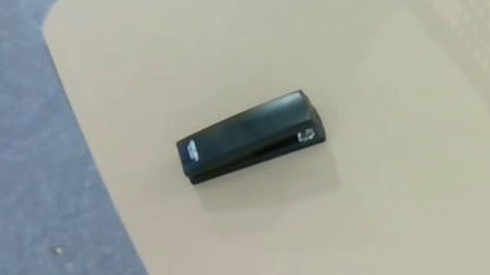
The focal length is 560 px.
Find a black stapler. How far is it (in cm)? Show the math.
Position in the image: (284, 126)
Edges: (181, 159), (317, 114)
Size in pixels = √((317 − 181)² + (159 − 114)²) = 143 px
True size ≈ 11.4 cm
Depth = focal length × true size / size in pixels = 560 × 11.4 / 143 = 44.6 cm
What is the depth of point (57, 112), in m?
1.497
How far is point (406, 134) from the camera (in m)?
0.470
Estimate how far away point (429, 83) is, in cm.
48.3
